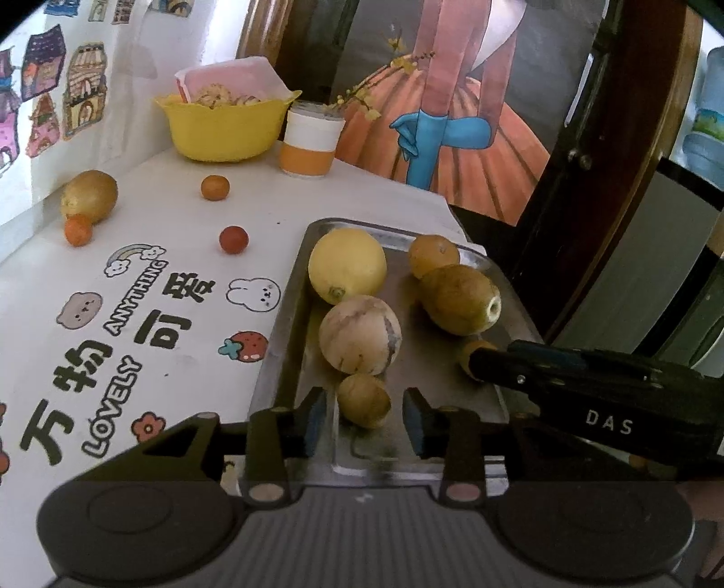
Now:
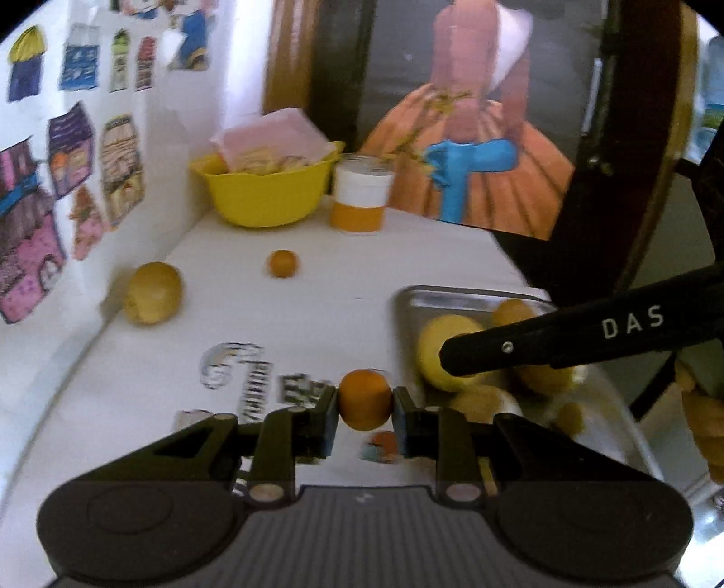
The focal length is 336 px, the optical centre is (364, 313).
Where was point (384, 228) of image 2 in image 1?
[330, 175]
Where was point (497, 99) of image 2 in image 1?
[477, 77]
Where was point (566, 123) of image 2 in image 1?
[547, 110]
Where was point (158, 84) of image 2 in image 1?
[135, 21]
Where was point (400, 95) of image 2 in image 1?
[379, 63]
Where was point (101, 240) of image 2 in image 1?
[53, 145]
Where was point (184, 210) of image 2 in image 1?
[142, 140]
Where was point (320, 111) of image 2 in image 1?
[297, 71]
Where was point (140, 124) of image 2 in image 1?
[110, 53]
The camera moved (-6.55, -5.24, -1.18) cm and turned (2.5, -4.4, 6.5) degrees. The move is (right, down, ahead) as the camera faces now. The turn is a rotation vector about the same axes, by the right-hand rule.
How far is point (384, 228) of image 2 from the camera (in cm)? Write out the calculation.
Match in image 1: (330, 175)
Lens distortion: too large to triangulate
Depth ≈ 50.0 cm
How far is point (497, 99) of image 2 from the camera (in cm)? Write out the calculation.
Match in image 1: (477, 77)
Lens distortion: too large to triangulate
Depth ≈ 63.6 cm
